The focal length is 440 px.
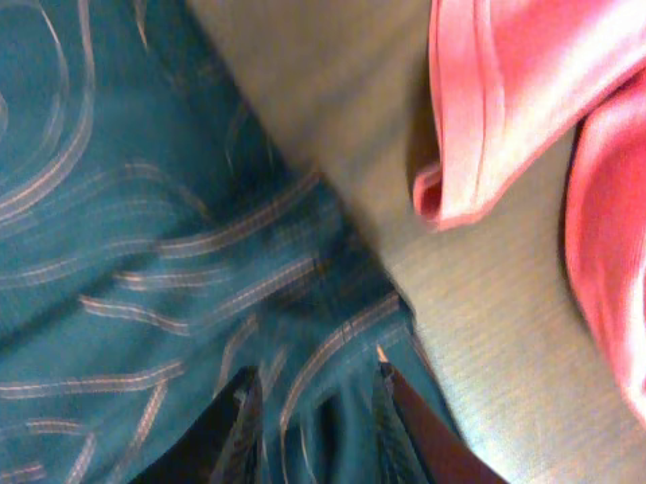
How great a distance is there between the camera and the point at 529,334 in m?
0.162

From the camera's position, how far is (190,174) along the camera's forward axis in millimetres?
150

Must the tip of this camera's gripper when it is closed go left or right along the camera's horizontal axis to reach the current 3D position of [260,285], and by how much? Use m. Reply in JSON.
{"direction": "left", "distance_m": 0.020}

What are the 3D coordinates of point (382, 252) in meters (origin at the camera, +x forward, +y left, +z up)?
(0.156, -0.021, -0.004)

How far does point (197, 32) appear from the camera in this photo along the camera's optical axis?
0.477 ft

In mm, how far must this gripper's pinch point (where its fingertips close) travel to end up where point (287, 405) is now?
66

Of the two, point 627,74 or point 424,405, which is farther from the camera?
point 627,74

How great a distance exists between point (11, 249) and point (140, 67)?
0.255ft

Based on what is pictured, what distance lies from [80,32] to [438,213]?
134 millimetres

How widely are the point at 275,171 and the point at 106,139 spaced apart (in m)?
0.059

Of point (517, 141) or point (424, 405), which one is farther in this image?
point (517, 141)

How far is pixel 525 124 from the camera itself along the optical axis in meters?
0.135

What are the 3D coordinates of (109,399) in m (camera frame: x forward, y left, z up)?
(0.156, 0.078, -0.057)

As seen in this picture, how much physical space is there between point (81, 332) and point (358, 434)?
0.348 ft

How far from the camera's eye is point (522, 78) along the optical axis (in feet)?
0.436

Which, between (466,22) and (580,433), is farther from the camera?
(580,433)

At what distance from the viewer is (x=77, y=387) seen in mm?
155

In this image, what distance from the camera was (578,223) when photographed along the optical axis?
0.497ft

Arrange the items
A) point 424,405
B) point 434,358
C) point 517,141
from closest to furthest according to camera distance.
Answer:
point 424,405
point 517,141
point 434,358

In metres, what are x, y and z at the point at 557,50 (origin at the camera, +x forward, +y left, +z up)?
(0.132, -0.071, 0.058)

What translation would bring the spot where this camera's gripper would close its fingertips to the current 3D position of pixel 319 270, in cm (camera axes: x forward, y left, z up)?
(6.0, -0.1, 2.4)

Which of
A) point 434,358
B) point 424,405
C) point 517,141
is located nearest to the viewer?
point 424,405

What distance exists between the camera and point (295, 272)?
15.5 cm

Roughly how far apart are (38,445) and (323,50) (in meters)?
0.175

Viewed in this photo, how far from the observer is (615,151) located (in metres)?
0.146

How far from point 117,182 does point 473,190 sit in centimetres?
11.9

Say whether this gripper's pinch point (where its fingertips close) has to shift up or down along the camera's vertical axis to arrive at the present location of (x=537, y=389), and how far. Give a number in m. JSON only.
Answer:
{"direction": "down", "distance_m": 0.021}
